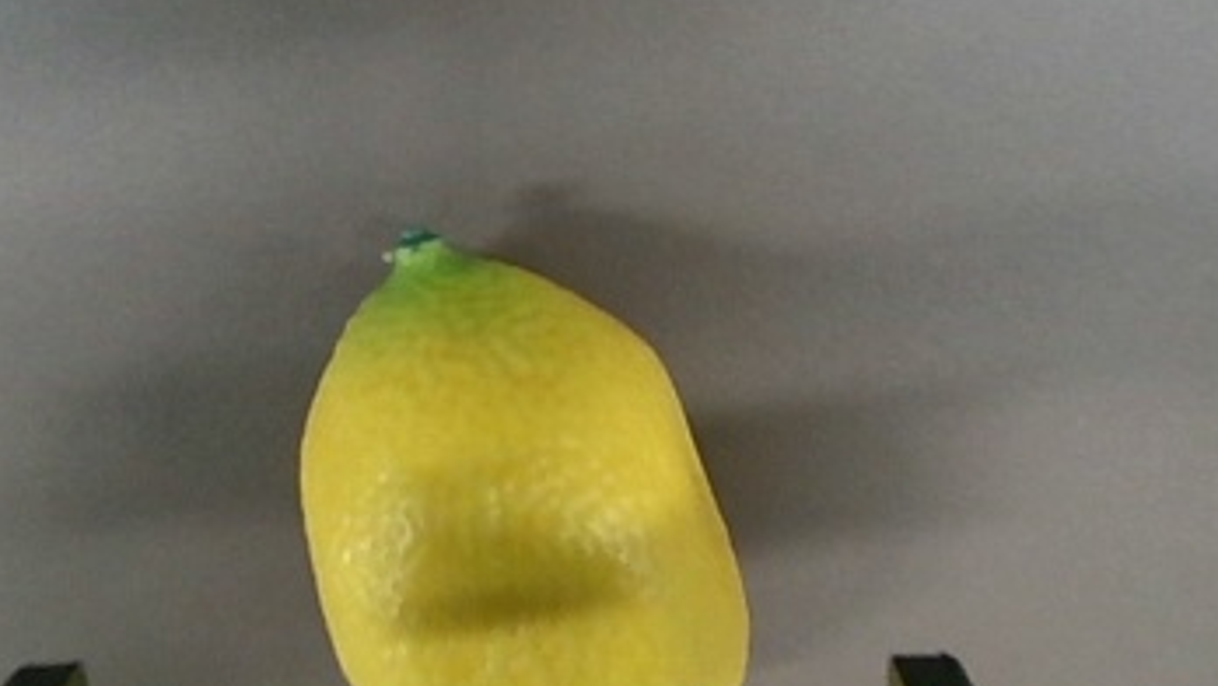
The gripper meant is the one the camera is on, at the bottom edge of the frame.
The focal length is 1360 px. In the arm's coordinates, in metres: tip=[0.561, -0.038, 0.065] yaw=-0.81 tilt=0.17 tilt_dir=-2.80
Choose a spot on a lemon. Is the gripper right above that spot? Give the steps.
Lemon: pixel (523, 547)
Spot straight below the gripper: (508, 598)
Gap right in the image ≈ 0.002 m
Gap up in the image ≈ 0.006 m
Image right, in the arm's axes = (cos(yaw), sin(yaw)) = (cos(-0.81), sin(-0.81)) = (0.689, -0.724)
Image up, in the arm's axes = (-sin(yaw), cos(yaw)) = (0.724, 0.689)
Move = gap right × image right + gap up × image up = 0.002 × (0.689, -0.724) + 0.006 × (0.724, 0.689) = (0.006, 0.003) m
New position = tip + move = (0.561, -0.038) + (0.006, 0.003) = (0.567, -0.035) m
Length of the move = √(0.006² + 0.003²) = 0.007 m
Lined up (within 0.02 m)? 0.007 < 0.02, so yes
